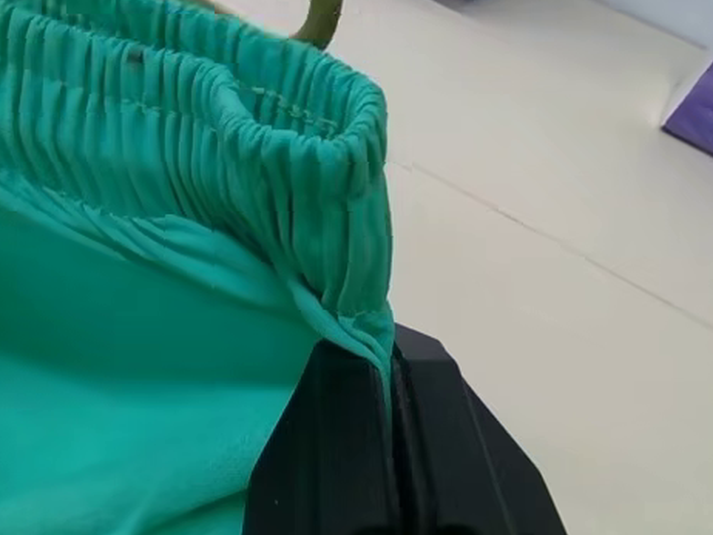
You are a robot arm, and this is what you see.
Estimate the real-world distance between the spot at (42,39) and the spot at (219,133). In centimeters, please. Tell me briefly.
A string stretched from the spot at (42,39) to the spot at (219,133) would measure 3.2 cm.
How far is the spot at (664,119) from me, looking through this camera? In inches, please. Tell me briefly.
Looking through the camera, the spot at (664,119) is about 17.1 in away.
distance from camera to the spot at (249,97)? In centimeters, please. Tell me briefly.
The camera is separated from the spot at (249,97) by 8.5 cm.
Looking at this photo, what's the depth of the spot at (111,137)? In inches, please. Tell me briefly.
Measured from the camera, the spot at (111,137) is 3.4 in away.
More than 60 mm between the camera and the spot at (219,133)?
yes
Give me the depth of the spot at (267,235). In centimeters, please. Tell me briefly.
The spot at (267,235) has a depth from the camera of 7.7 cm.
